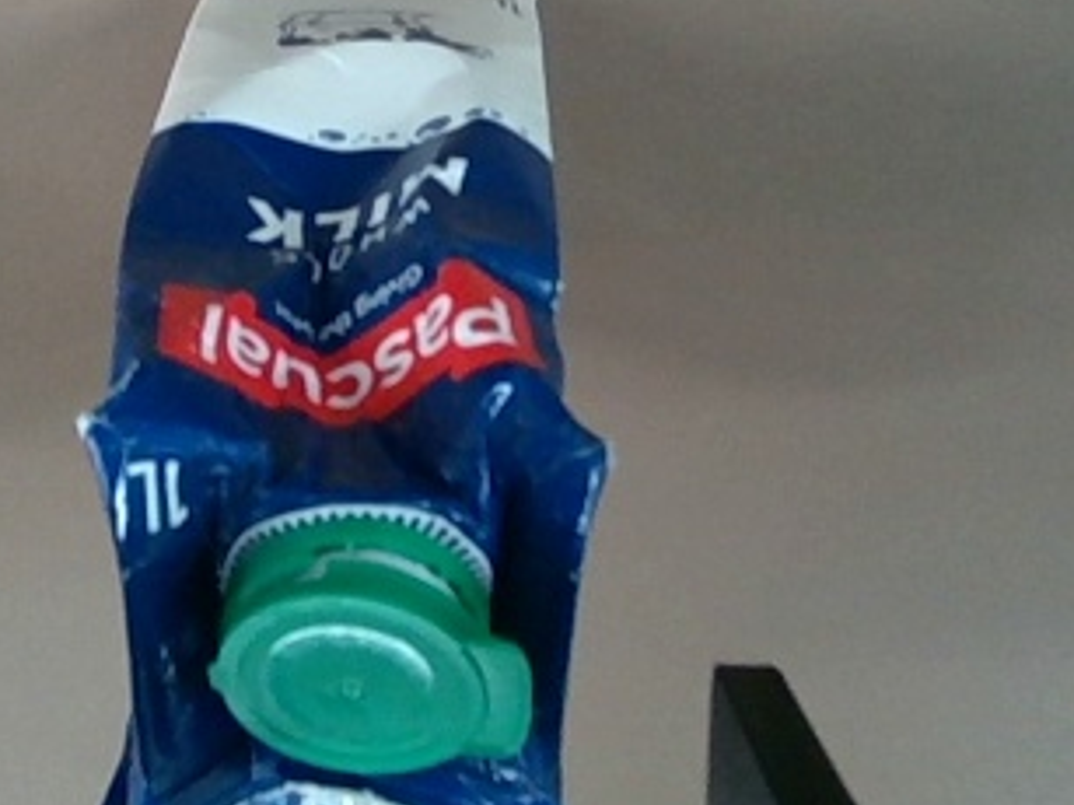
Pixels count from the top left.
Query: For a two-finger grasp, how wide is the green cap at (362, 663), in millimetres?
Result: It's about 30 millimetres across.
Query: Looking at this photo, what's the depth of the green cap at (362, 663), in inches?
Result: Depth: 5.6 inches.
